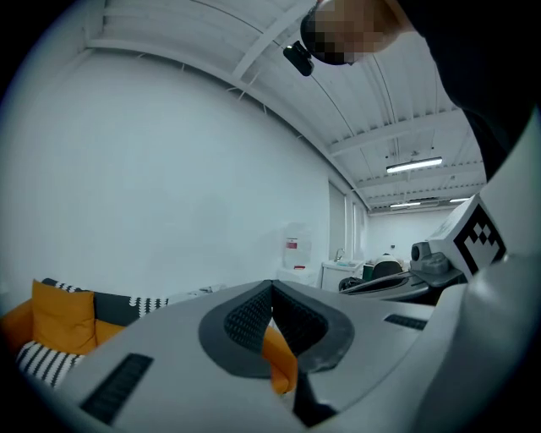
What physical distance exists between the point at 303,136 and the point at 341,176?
140.9cm

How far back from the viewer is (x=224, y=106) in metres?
1.028

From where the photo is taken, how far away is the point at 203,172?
2.936 feet

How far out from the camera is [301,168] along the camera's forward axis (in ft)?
5.595

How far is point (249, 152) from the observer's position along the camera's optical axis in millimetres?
1185

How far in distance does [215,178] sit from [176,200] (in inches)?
13.74

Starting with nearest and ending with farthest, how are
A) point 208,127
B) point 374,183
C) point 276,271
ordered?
point 208,127 < point 276,271 < point 374,183

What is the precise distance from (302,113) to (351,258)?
10.853 feet

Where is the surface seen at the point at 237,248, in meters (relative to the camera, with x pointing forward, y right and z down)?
(1.018, -0.271, 0.249)

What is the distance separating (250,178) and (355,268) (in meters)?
1.826

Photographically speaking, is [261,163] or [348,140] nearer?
[261,163]

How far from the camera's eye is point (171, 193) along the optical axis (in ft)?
2.425

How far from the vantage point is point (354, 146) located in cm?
165.3

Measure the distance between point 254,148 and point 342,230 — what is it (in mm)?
2524

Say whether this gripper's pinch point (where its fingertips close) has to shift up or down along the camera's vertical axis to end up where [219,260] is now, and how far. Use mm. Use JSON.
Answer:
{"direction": "down", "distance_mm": 268}

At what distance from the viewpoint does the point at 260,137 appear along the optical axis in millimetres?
1294

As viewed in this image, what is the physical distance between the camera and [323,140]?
74.44 inches

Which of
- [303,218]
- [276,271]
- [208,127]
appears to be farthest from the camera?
[303,218]

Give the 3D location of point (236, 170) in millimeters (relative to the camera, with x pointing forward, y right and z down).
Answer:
(1076, -308, -425)

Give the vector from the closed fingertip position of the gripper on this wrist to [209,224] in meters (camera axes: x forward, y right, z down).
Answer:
(0.783, -0.466, -0.005)

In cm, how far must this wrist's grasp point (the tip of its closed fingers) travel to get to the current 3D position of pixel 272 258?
117.4

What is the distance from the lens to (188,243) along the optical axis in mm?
787

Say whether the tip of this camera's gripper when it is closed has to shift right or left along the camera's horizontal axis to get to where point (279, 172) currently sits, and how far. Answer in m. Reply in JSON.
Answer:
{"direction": "right", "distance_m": 0.090}

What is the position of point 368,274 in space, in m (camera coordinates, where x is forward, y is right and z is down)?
(1.969, 1.854, 1.077)

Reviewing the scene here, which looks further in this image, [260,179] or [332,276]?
[332,276]

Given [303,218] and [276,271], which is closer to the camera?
[276,271]

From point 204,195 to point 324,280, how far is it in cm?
202.6
